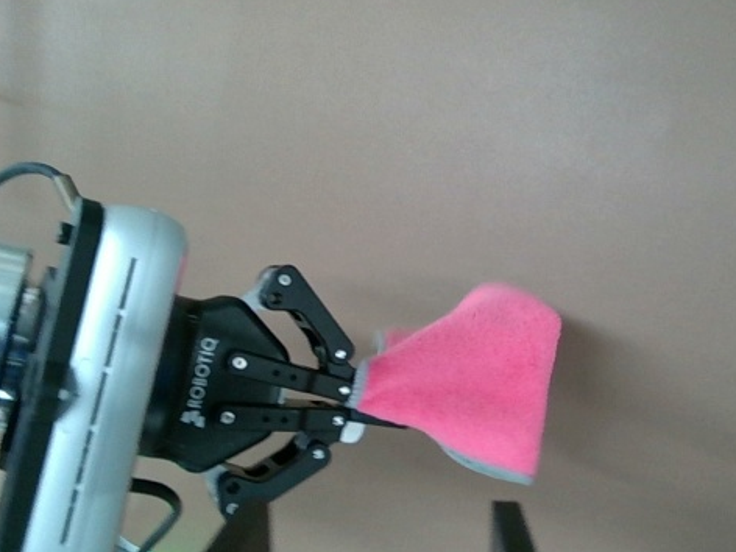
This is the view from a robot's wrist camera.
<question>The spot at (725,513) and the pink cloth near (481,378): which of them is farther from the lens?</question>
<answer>The spot at (725,513)</answer>
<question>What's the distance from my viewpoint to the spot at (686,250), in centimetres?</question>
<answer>48.5 cm</answer>
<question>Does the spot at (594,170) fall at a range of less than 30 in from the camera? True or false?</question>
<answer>True</answer>
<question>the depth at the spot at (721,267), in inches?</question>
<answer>18.6 in</answer>
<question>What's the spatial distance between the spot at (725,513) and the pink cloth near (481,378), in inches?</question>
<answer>12.6 in</answer>
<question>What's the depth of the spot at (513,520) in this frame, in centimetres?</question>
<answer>13.8 cm</answer>
